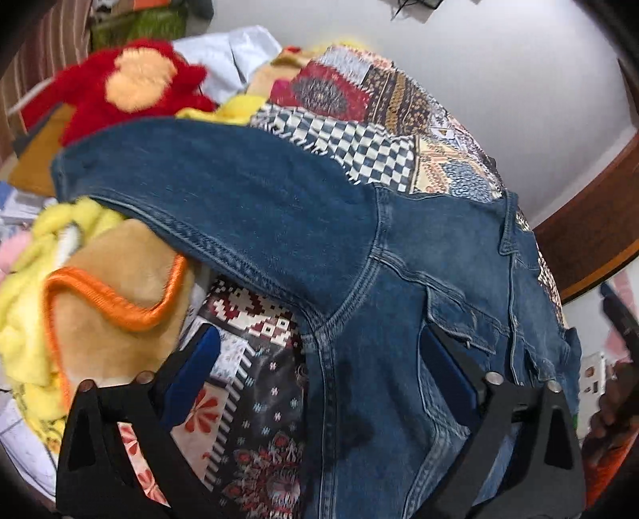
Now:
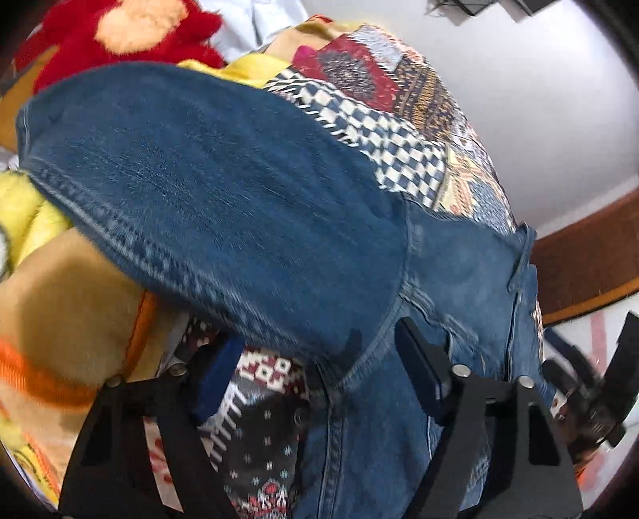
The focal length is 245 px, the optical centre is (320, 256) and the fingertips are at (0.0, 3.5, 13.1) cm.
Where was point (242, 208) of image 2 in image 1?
[239, 205]
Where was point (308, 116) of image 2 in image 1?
[283, 139]
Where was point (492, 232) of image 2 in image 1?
[468, 202]
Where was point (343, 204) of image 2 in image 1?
[318, 197]
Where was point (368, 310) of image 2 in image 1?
[344, 271]
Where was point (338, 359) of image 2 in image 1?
[321, 308]
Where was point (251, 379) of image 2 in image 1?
[257, 336]
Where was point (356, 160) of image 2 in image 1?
[324, 163]
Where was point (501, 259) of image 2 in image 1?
[482, 224]
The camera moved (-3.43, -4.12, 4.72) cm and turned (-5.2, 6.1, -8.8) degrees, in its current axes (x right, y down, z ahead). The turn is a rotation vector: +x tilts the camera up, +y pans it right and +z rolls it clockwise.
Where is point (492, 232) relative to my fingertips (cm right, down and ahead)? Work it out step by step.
Match in image 1: (468, 202)
Lens distortion: too large to triangulate
Depth ≈ 25.1 cm
Right of the camera ≈ 21.5 cm
Down from the camera ≈ -3.0 cm
From the fingertips = (right, down, depth) - fingertips = (21.5, -3.0, 25.1) - (0.0, 3.5, 13.1) = (21.5, -6.5, 12.0) cm
Is that point where the fingertips would close? no
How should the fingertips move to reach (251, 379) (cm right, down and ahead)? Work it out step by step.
Match in image 1: (257, 336)
Lens distortion: too large to triangulate
Depth ≈ 13.9 cm
Right of the camera ≈ -4.4 cm
Down from the camera ≈ 8.0 cm
From the fingertips = (right, down, depth) - fingertips = (-4.4, 8.0, 13.9) - (0.0, 3.5, 13.1) = (-4.4, 4.5, 0.8) cm
Is that point where the fingertips would close? no
